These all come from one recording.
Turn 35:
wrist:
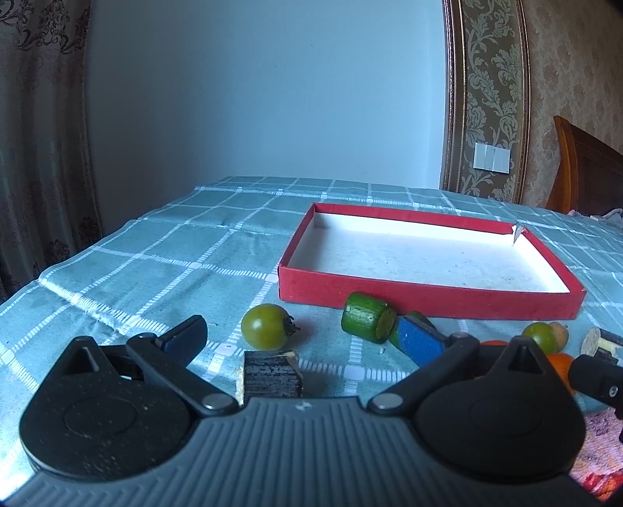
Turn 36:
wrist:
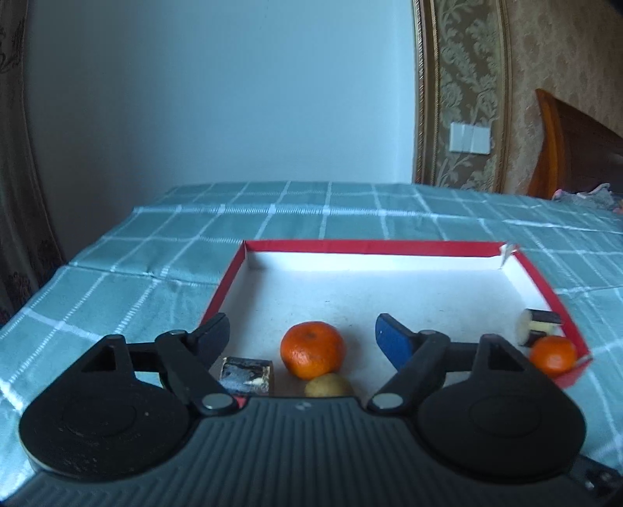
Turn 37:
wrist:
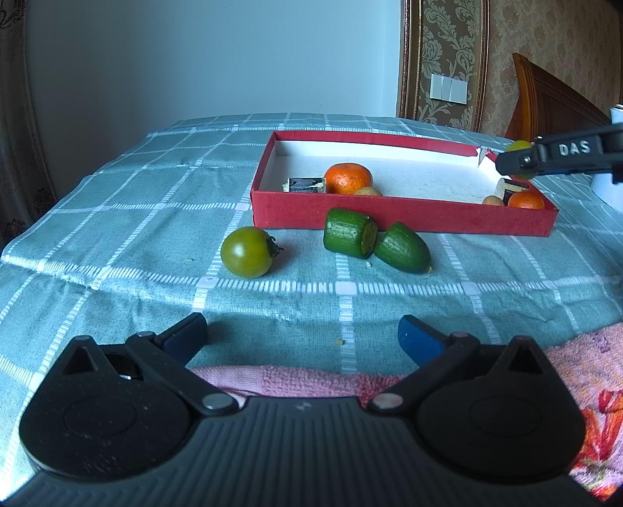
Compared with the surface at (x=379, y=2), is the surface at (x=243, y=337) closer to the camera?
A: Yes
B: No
A
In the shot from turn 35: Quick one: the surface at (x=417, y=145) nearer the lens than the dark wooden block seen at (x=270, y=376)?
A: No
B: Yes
A
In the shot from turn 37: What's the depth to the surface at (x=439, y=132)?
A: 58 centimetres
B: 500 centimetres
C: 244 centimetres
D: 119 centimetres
A
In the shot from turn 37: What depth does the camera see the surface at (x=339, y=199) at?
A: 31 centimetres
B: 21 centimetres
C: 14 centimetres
B
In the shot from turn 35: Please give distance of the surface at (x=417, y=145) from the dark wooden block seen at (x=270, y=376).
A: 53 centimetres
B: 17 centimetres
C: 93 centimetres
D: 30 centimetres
C
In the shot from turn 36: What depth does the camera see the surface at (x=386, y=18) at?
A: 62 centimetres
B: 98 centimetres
A
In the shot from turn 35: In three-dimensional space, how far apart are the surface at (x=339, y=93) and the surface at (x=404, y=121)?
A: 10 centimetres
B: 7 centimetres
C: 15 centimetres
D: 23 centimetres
D
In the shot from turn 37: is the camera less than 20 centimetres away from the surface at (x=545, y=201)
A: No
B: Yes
A
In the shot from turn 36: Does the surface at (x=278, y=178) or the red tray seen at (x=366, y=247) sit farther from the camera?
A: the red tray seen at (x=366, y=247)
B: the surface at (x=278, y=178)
B
